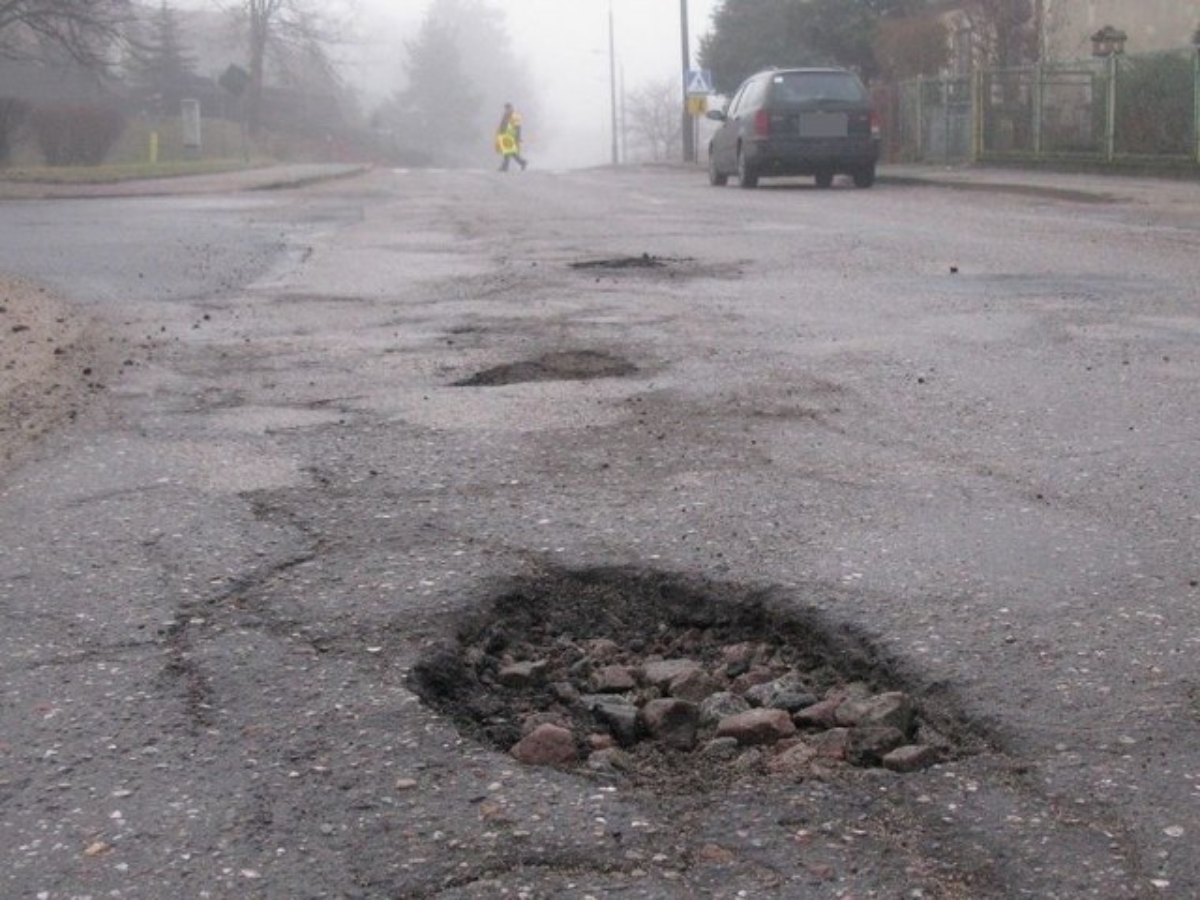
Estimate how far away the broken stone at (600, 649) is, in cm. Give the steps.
Endpoints: (584, 650), (620, 650)
True span ≈ 7.6 cm
Apparent span = 620 - 584 = 36 px
Focal length ≈ 1610 px
Distance = focal length · true span / apparent span = 1610 · 7.6 / 36 = 339.9 cm
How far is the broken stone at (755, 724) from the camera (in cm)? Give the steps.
Endpoints: (715, 729), (794, 725)
True span ≈ 14.3 cm
Apparent span = √((794 - 715)² + (729 - 725)²) = 79 px
Distance = focal length · true span / apparent span = 1610 · 14.3 / 79 = 291.4 cm
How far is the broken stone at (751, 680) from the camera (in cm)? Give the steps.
Endpoints: (732, 689), (771, 671)
True span ≈ 8.7 cm
Apparent span = √((771 - 732)² + (689 - 671)²) = 43 px
Distance = focal length · true span / apparent span = 1610 · 8.7 / 43 = 325.7 cm
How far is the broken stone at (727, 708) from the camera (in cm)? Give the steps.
Endpoints: (700, 720), (745, 700)
True span ≈ 9.3 cm
Apparent span = √((745 - 700)² + (720 - 700)²) = 49 px
Distance = focal length · true span / apparent span = 1610 · 9.3 / 49 = 305.6 cm
